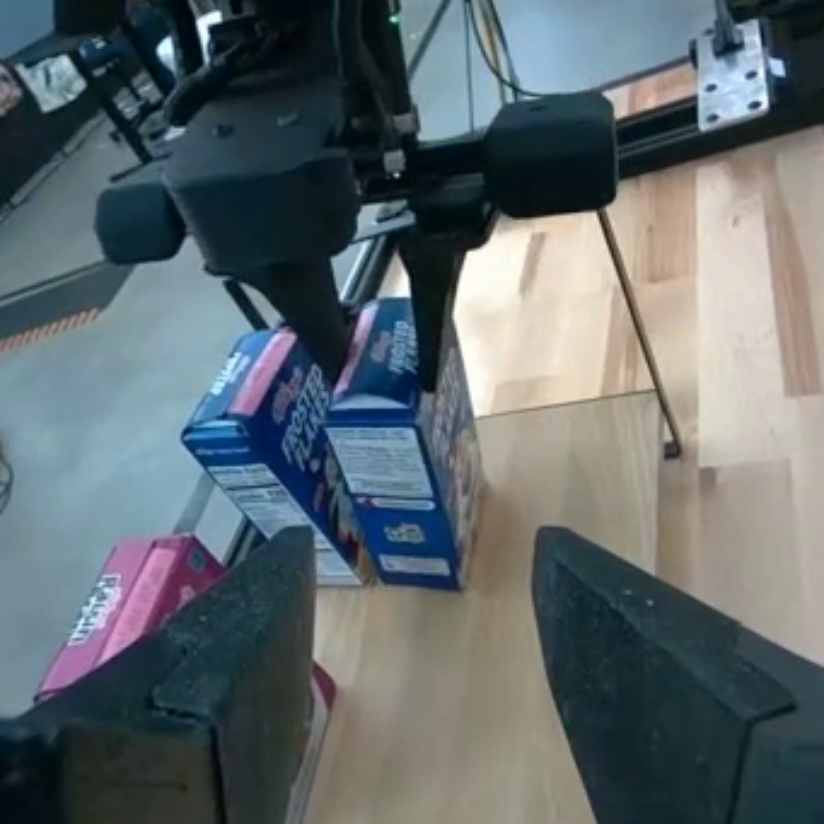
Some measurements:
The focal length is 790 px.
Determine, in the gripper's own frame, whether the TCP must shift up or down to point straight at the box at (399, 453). down
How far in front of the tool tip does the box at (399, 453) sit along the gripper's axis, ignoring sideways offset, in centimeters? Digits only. 20.2
